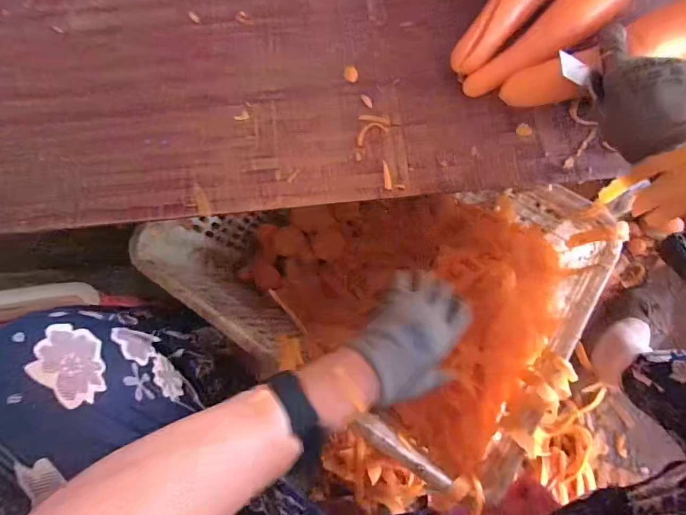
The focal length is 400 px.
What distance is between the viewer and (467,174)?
0.408m

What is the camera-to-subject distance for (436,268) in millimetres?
577

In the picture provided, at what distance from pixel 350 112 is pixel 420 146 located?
0.086 meters

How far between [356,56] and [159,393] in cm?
39.0

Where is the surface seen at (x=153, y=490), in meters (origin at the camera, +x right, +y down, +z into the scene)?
(-0.108, 0.133, 0.259)

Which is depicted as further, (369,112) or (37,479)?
(369,112)

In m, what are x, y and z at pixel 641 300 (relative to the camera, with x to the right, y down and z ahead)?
(0.499, 0.070, 0.635)

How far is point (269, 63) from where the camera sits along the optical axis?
0.455m

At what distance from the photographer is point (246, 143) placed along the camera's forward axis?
443mm

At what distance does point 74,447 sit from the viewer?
1.065 ft

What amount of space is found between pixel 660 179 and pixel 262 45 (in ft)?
1.403

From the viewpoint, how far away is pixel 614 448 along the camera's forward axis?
64.6 cm

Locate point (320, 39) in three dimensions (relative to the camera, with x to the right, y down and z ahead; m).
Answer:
(-0.025, -0.254, 0.454)

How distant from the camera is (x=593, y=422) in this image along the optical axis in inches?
25.78

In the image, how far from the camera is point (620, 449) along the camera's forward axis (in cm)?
64.3

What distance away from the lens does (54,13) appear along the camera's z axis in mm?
502

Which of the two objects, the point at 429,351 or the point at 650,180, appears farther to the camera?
the point at 429,351

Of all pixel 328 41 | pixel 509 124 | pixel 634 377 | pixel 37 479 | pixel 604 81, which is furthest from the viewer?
pixel 634 377

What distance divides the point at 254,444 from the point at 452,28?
0.457 meters

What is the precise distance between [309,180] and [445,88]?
182 mm

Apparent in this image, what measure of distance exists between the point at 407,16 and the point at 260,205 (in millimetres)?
280

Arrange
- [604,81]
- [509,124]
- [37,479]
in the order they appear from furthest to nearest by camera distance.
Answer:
[509,124], [604,81], [37,479]

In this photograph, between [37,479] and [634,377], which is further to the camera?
[634,377]
